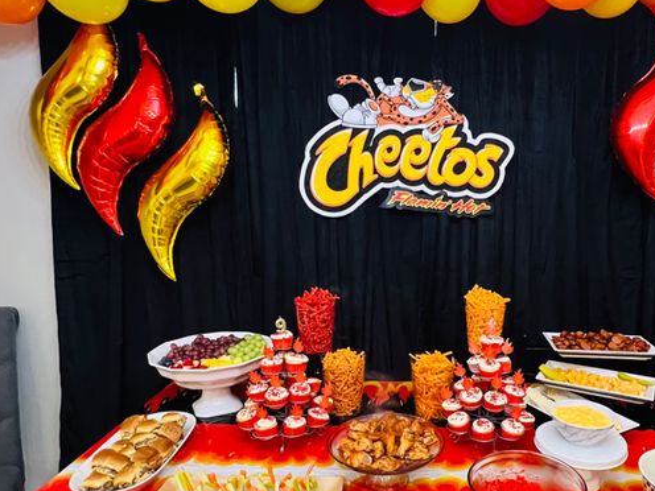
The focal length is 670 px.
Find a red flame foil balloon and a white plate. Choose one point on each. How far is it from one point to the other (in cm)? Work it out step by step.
Red flame foil balloon: pixel (124, 136), depth ≈ 193.3 cm
White plate: pixel (135, 485), depth ≈ 137.1 cm
Difference in the image plane ≈ 87.6 cm
Depth difference = 193.3 - 137.1 = 56.2 cm
Total distance = sqrt(difference in the image plane^2 + depth difference^2) = sqrt(87.6^2 + 56.2^2) = 104.1 cm
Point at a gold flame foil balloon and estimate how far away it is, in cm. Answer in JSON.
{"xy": [182, 185], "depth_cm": 199.4}
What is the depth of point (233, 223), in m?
2.109
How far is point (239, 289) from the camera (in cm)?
214.5
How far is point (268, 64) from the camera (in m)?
2.014
